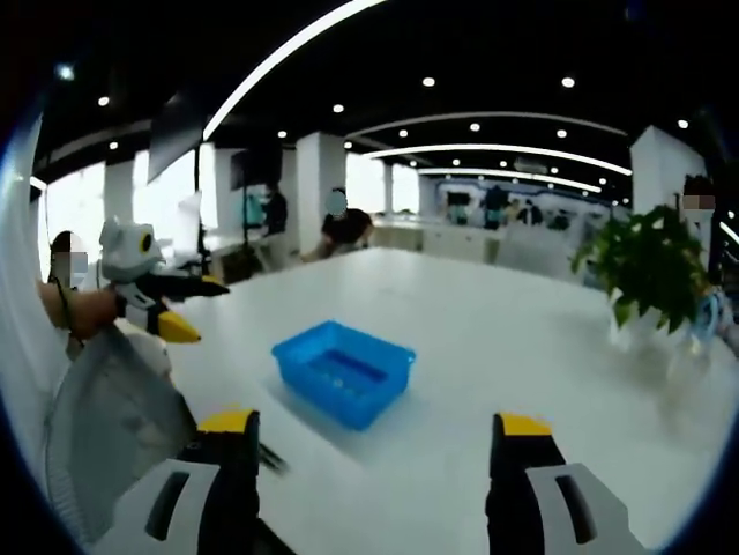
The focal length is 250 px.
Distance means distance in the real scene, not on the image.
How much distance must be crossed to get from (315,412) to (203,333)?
0.353 m

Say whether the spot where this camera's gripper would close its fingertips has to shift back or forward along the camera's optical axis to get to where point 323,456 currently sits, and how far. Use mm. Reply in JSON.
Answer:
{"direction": "forward", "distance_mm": 92}

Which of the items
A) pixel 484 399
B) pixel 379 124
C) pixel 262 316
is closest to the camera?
pixel 484 399

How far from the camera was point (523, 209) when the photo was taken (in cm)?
410.4

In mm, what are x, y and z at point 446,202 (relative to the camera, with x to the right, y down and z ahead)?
(1651, -2062, 5079)

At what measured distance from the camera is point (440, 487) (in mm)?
178

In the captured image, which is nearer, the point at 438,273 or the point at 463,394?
the point at 463,394

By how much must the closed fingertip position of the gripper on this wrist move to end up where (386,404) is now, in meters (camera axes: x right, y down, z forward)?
(0.013, 0.074, 0.158)

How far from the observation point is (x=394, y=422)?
10.51 inches

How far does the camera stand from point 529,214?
402.0cm

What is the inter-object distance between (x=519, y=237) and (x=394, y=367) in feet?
4.927

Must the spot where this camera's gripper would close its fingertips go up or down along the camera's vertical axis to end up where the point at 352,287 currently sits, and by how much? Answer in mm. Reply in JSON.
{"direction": "up", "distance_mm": 84}

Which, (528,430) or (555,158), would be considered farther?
(555,158)

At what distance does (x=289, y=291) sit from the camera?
2.307 ft

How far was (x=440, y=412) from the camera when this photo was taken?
0.279 meters

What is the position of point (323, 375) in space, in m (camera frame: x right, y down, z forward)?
(-0.073, 0.120, 0.349)

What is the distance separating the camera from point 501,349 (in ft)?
1.329

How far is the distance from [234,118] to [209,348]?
372.7cm

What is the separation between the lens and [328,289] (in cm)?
72.0

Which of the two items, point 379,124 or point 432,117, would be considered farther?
point 379,124

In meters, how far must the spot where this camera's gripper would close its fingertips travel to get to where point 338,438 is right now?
0.161

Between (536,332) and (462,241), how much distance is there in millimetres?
2293

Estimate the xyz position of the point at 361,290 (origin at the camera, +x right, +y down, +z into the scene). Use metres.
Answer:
(-0.031, -0.011, 0.711)

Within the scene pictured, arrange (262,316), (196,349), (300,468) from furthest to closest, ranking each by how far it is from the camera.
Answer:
(262,316), (196,349), (300,468)

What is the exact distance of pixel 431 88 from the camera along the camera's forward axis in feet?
6.913

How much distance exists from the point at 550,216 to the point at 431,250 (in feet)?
10.030

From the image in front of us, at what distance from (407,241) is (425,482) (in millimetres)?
3254
